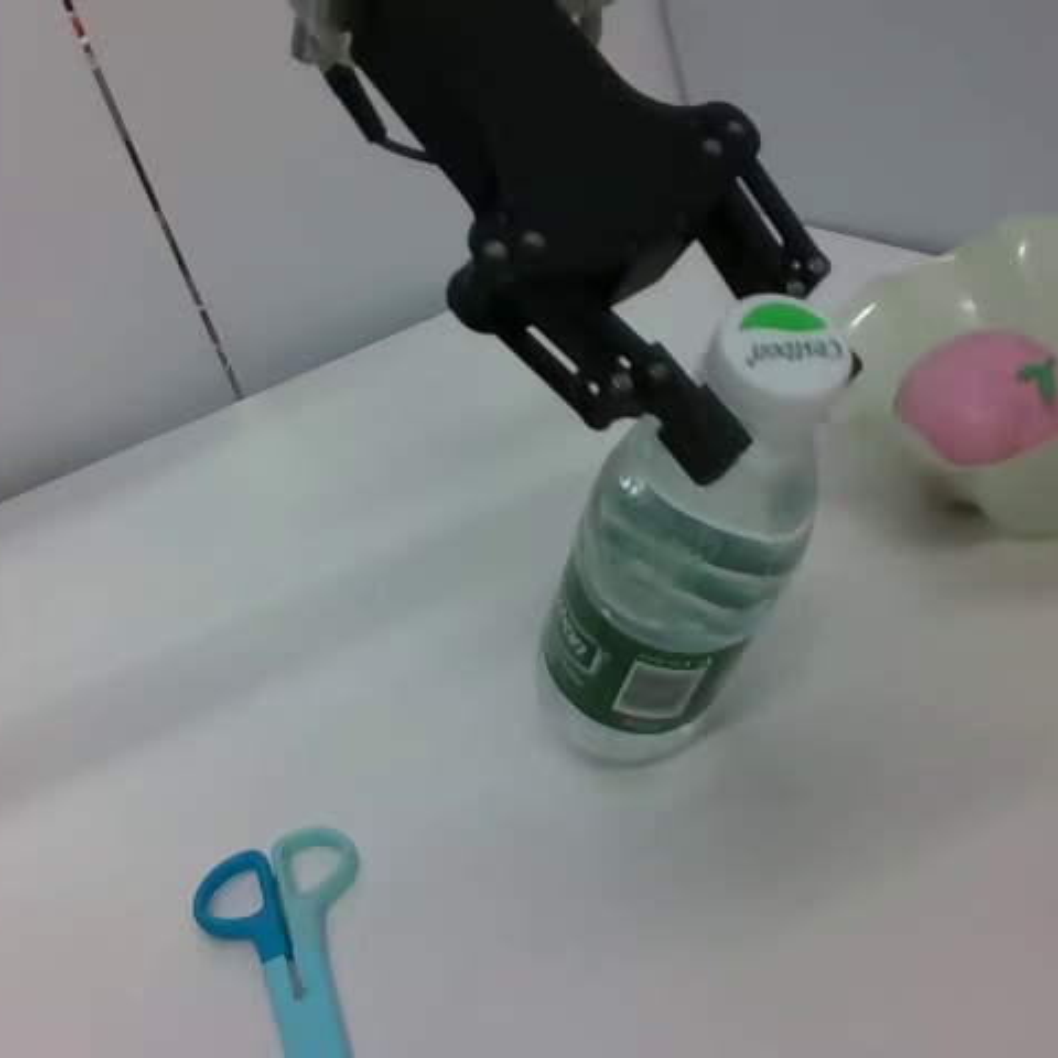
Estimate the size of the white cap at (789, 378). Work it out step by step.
Real size ≈ 3.4 cm
Edges: (722, 324), (830, 411)
Size in the image = sqrt((830 - 722)^2 + (411 - 324)^2) = 139 px
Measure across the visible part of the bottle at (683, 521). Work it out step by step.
Real size ≈ 5.9 cm
Edges: (602, 471), (786, 585)
Size in the image = sqrt((786 - 602)^2 + (585 - 471)^2) = 216 px
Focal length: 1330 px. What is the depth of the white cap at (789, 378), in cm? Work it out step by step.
Depth = focal length * real size / size in the image = 1330 * 3.4 / 139 = 32.5 cm
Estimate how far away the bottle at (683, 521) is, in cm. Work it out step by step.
Depth = focal length * real size / size in the image = 1330 * 5.9 / 216 = 36.3 cm
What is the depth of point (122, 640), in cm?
63.2
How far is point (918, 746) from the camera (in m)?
0.41
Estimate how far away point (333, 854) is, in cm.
44.8
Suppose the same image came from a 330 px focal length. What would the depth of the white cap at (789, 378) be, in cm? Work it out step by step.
Depth = focal length * real size / size in the image = 330 * 3.4 / 139 = 8.1 cm
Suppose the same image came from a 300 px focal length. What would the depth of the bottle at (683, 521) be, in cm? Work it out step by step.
Depth = focal length * real size / size in the image = 300 * 5.9 / 216 = 8.2 cm
